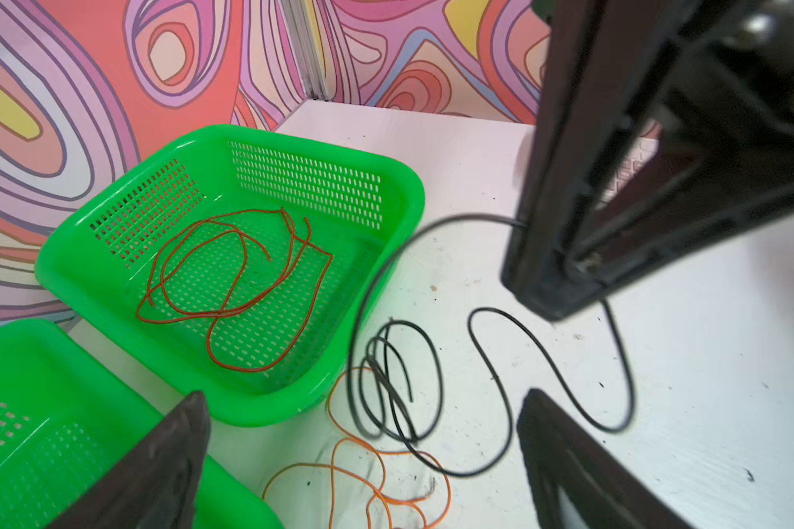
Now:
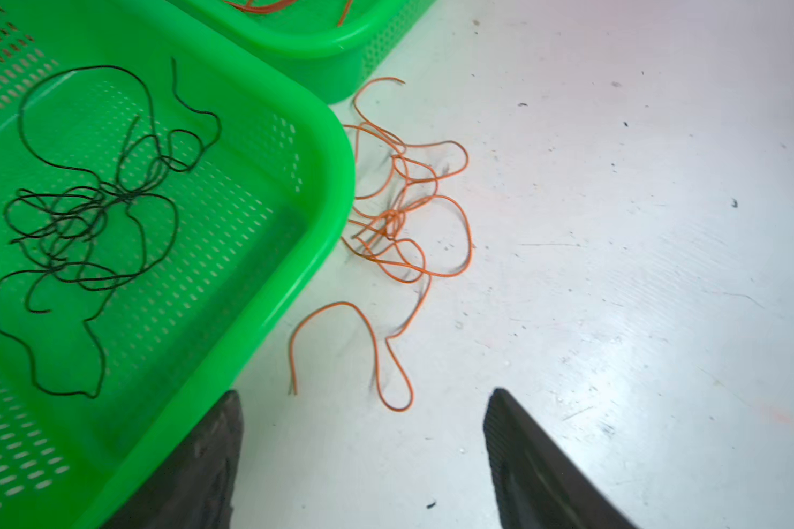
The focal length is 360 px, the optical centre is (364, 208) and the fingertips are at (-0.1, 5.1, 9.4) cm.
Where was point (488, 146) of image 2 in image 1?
[471, 439]
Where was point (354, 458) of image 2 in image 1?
out of view
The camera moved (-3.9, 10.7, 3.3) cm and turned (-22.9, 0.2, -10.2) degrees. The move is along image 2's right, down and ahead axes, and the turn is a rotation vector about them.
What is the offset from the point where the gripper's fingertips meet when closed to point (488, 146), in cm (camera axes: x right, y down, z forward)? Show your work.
Match in image 1: (471, 439)
Lens distortion: small, but non-square pixels can throw off triangulation
Estimated depth ≈ 29.8 cm
Right of the camera ≈ 10.3 cm
Down from the camera ≈ -4.8 cm
From the fingertips = (right, down, depth) - fingertips = (10.3, -4.8, 29.8) - (-0.1, 5.1, 9.4) = (10.4, -9.9, 20.4) cm
Between the fingers? no
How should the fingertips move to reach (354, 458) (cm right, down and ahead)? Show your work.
Match in image 1: out of view, so can't triangulate
Estimated depth ≈ 21.9 cm
Right of the camera ≈ -0.6 cm
Down from the camera ≈ 14.2 cm
From the fingertips = (right, down, depth) - fingertips = (-0.6, 14.2, 21.9) - (-0.1, 5.1, 9.4) = (-0.5, 9.1, 12.5) cm
Between the fingers? no
